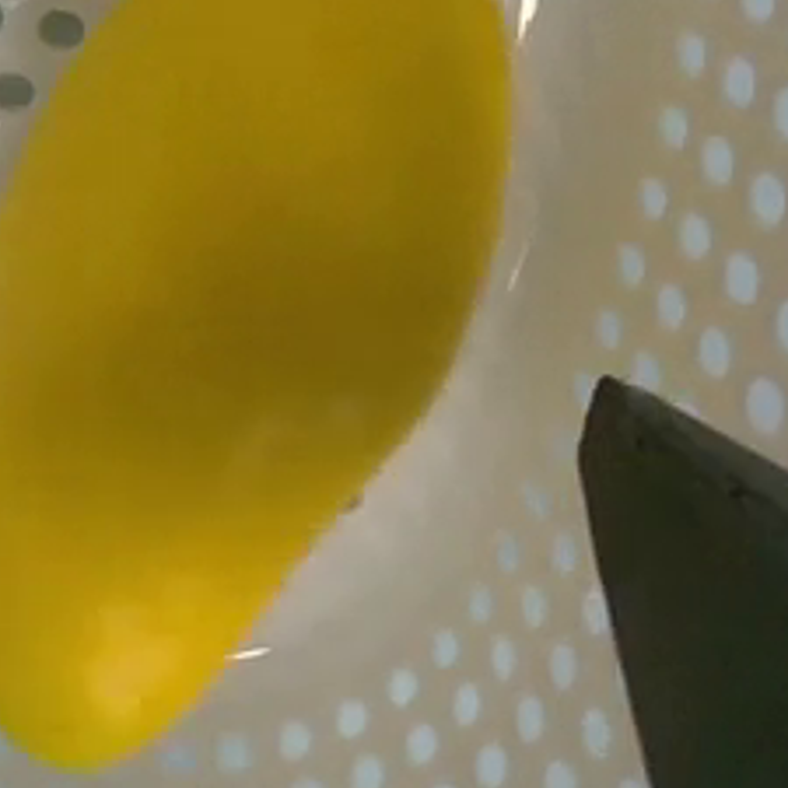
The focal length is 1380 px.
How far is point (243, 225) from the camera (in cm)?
15.5
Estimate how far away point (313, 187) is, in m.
0.15
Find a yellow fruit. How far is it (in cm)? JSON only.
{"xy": [239, 246], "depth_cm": 15.5}
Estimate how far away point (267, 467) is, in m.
0.16
